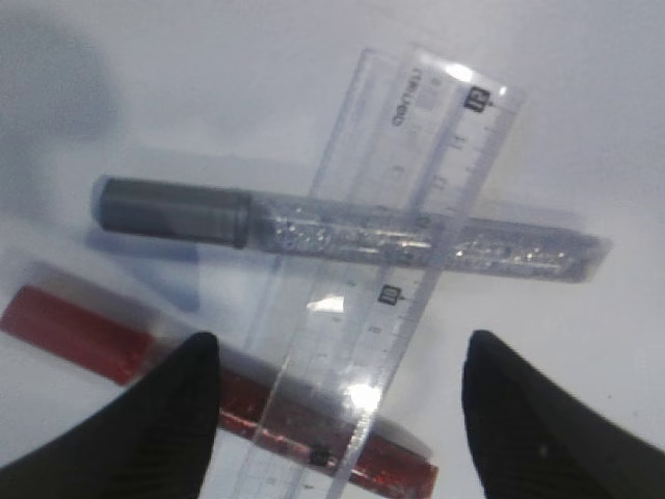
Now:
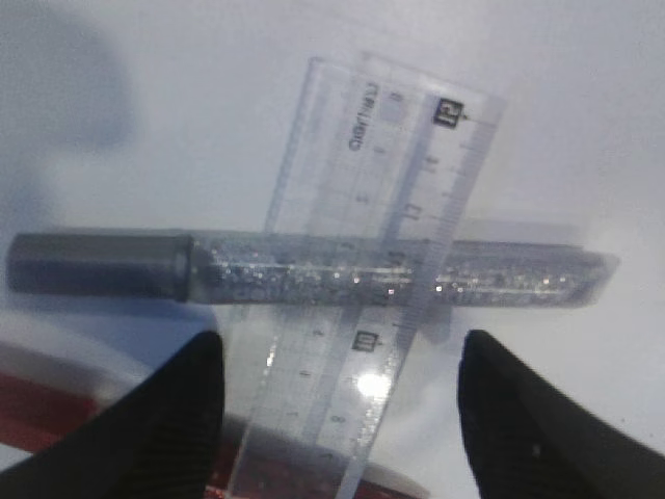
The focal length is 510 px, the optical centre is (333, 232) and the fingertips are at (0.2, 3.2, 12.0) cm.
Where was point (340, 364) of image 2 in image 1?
[366, 313]
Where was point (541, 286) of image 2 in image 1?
[543, 260]
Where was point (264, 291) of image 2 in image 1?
[308, 243]
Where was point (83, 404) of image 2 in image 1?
[142, 337]
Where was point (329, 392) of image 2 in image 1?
[355, 338]
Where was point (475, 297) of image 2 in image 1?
[485, 264]
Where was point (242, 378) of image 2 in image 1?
[280, 321]
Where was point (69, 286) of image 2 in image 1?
[148, 226]
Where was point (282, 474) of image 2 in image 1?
[304, 416]
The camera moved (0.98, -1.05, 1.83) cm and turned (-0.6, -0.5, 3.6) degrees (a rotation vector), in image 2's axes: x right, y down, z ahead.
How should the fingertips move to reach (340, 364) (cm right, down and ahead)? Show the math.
In image 1: (366, 313)
Lens distortion: small
Corrected for the turn = (366, 313) rotated by (0.6, 0.5, -3.6) degrees = (375, 305)
Parallax in y = 305 - 364 = -59 px
Pixels from centre = 305 - 232 = 73 px
Depth = (focal length * move down - pixels from centre * move ahead) / parallax = (510 * (-1.05) - 73 * 1.83) / (-59) = (-535.5 - 133.59) / (-59) = -669.09 / (-59) = 11.3 cm
Right of the camera = (x - centre x) * depth / focal length = (340 - 333) * 11.3 / 510 = 0.2 cm
Down from the camera = (y - centre y) * depth / focal length = (364 - 232) * 11.3 / 510 = 2.9 cm
From the fingertips = (right, down, depth) - fingertips = (0.2, 2.9, 11.3) - (0.2, 3.2, 12.0) = (0.0, -0.3, -0.7) cm
If I closed now, would that point be between the fingertips? yes
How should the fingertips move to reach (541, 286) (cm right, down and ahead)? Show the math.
In image 1: (543, 260)
Lens distortion: small
Corrected for the turn = (543, 260) rotated by (0.6, 0.5, -3.6) degrees = (549, 241)
Parallax in y = 241 - 286 = -45 px
Pixels from centre = 241 - 232 = 9 px
Depth = (focal length * move down - pixels from centre * move ahead) / parallax = (510 * (-1.05) - 9 * 1.83) / (-45) = (-535.5 - 16.47) / (-45) = -551.97 / (-45) = 12.3 cm
Right of the camera = (x - centre x) * depth / focal length = (541 - 333) * 12.3 / 510 = 5.0 cm
Down from the camera = (y - centre y) * depth / focal length = (286 - 232) * 12.3 / 510 = 1.3 cm
From the fingertips = (right, down, depth) - fingertips = (5.0, 1.3, 12.3) - (0.2, 3.2, 12.0) = (4.8, -1.9, 0.3) cm
If I closed now, would that point be between the fingertips? maybe
